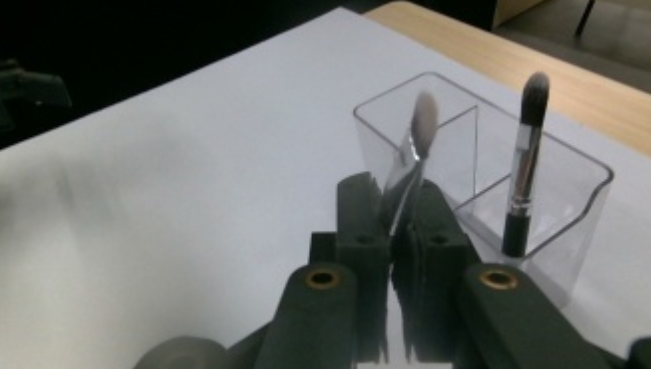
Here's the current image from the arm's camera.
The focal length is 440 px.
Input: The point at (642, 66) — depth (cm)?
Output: Its depth is about 145.0 cm.
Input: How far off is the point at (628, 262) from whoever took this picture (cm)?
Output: Approximately 25.3 cm.
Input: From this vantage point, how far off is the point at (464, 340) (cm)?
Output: About 7.4 cm.
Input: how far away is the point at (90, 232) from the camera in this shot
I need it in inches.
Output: About 15.0 in from the camera.
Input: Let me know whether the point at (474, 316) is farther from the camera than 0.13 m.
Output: no
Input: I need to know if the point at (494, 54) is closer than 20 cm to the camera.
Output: no
